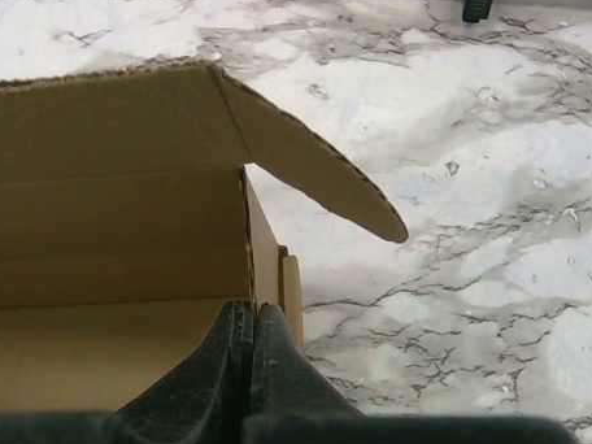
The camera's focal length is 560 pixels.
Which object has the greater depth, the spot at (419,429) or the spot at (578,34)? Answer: The spot at (578,34).
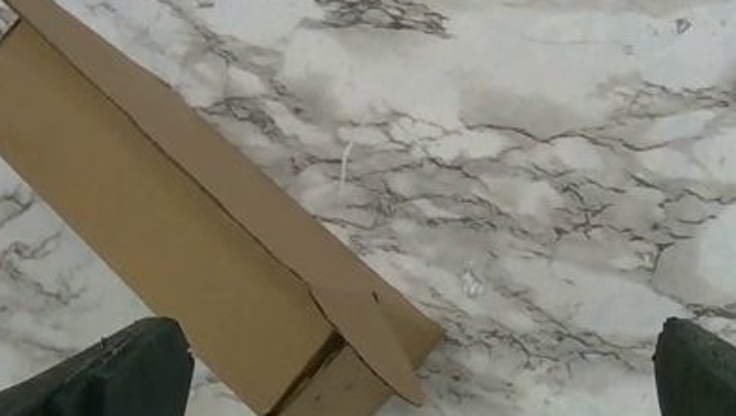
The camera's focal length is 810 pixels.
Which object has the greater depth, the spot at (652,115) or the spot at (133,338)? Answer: The spot at (652,115).
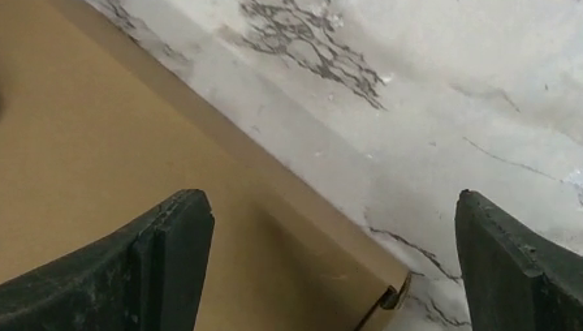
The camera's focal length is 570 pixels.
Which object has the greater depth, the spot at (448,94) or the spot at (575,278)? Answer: The spot at (448,94).
